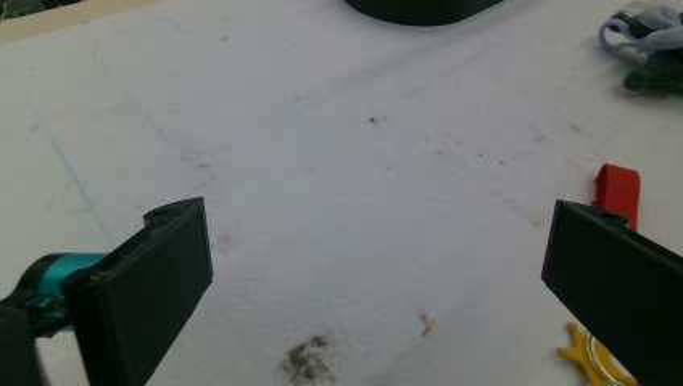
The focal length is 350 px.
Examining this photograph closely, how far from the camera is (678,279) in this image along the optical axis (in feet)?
0.203

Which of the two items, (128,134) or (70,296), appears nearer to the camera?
(70,296)

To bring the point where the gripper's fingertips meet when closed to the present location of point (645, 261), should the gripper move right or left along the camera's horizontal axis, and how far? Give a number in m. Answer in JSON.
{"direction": "right", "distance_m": 0.049}

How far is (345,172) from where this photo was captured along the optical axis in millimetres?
210

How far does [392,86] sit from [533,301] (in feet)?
0.583

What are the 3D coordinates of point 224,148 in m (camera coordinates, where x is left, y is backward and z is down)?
(0.071, -0.216, -0.027)

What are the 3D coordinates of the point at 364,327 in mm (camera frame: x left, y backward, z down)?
(-11, -154, 60)

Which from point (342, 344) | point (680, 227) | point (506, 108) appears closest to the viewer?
point (342, 344)

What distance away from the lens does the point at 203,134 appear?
223 mm

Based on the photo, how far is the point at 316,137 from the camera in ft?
0.746

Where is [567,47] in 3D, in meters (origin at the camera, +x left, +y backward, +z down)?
(-0.217, -0.329, -0.138)

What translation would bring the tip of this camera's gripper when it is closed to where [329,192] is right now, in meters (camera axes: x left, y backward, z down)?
(0.017, -0.087, -0.007)

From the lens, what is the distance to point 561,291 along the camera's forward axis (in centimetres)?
8.9

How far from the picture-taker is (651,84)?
0.877ft

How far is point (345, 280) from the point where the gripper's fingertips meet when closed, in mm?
65

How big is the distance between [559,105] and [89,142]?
13.02 inches

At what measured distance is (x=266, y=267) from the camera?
0.551 ft

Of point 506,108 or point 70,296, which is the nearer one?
point 70,296

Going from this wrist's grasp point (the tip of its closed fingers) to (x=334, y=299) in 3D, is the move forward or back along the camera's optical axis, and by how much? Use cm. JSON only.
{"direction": "forward", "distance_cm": 4.8}

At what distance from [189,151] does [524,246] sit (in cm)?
19.9

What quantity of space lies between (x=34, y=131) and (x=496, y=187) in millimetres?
287

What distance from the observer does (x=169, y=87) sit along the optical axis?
0.250 metres

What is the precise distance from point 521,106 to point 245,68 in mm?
214

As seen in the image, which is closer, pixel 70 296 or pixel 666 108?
pixel 70 296

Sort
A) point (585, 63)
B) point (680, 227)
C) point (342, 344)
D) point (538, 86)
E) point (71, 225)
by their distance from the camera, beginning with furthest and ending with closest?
point (585, 63) > point (538, 86) > point (680, 227) > point (71, 225) > point (342, 344)

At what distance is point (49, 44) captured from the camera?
10.83 inches

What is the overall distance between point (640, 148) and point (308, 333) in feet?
0.848
